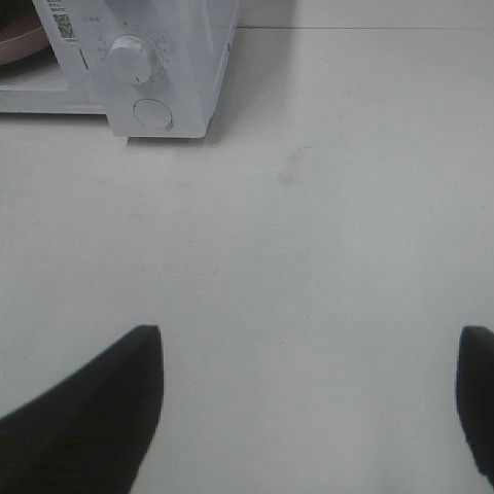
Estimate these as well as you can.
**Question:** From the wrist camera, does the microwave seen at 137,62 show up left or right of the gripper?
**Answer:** left

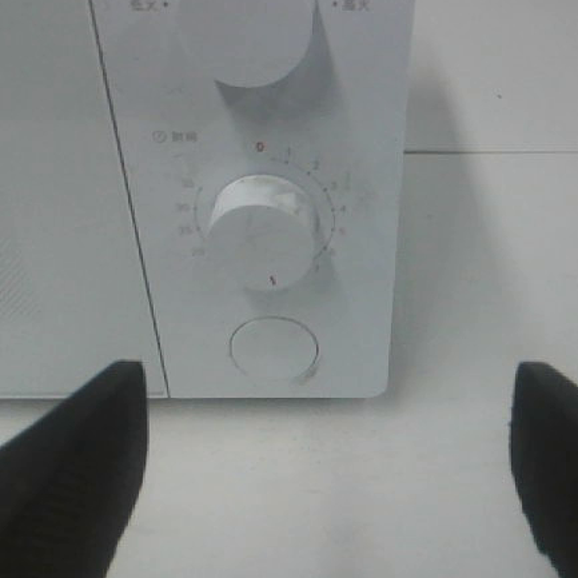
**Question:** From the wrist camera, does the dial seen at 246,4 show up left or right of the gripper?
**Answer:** left

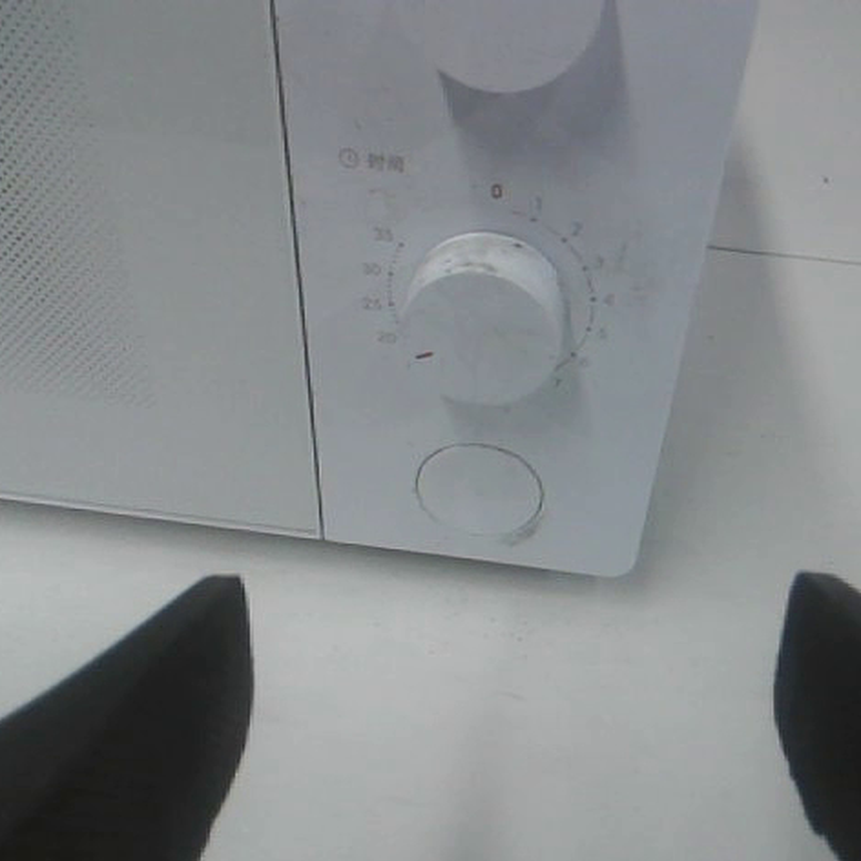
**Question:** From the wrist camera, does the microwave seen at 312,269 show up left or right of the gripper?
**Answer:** left

